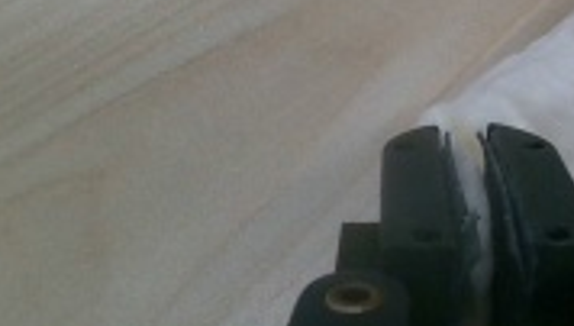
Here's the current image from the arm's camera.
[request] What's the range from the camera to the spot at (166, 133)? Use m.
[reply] 0.128 m
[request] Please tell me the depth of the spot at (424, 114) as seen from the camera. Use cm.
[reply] 12.3 cm
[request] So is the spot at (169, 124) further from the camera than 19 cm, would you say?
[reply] No
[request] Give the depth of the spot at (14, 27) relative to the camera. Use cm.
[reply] 14.1 cm
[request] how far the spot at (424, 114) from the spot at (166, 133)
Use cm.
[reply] 4.6 cm
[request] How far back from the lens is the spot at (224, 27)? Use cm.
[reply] 13.7 cm
